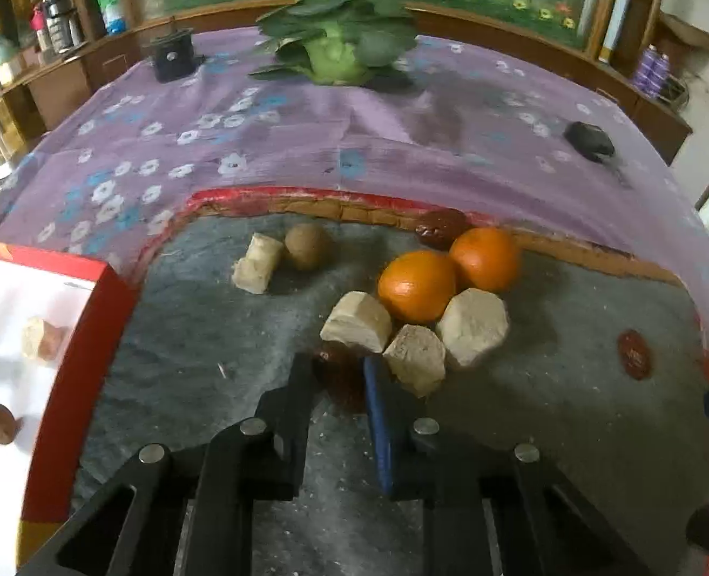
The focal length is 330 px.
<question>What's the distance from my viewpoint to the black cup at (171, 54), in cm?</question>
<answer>Depth: 28.9 centimetres.</answer>
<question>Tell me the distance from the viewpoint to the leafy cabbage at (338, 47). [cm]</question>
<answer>Its depth is about 24.6 centimetres.</answer>
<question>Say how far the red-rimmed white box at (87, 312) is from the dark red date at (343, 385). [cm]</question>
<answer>Just about 11.0 centimetres.</answer>
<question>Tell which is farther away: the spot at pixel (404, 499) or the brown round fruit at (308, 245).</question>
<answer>The more distant is the brown round fruit at (308, 245).</answer>
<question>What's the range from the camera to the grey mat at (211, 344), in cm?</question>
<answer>13.5 centimetres or so.</answer>
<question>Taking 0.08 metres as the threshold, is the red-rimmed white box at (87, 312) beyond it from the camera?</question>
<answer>Yes</answer>
